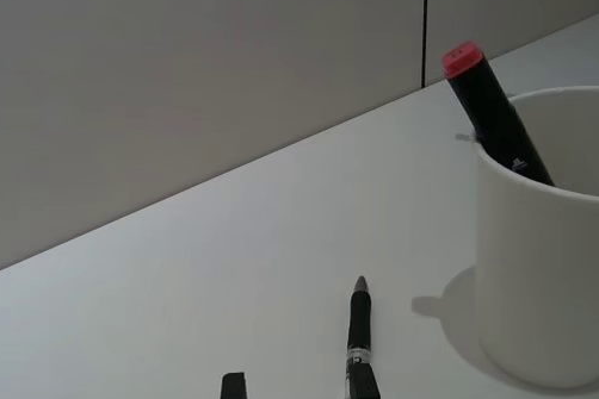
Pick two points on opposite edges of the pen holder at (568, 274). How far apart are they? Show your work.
Actual size ≈ 13.6 cm
Opposite edges: (567, 88), (567, 386)
Size in the image = 386 − 88 = 298 px
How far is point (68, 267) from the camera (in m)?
0.343
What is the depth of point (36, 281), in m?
0.336
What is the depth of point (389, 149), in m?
0.418
